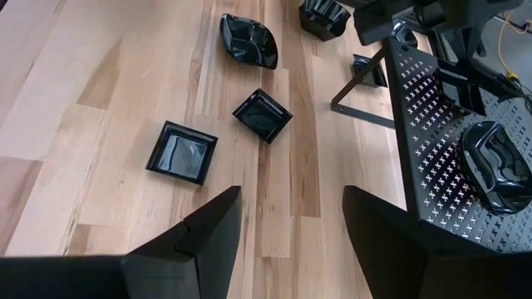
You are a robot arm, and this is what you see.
If the photo were rotated a quarter turn counterclockwise, would the square mini plate at pixel (181, 154) end up nearer the top or bottom? Answer: bottom
Suppose the arm on whichever side of the frame is closer handles the small dish at pixel (497, 169). Is that the right-side arm? Answer: yes
Which side, left or right, should the arm veer to deliberately nudge the small dish at pixel (497, 169)? Answer: right
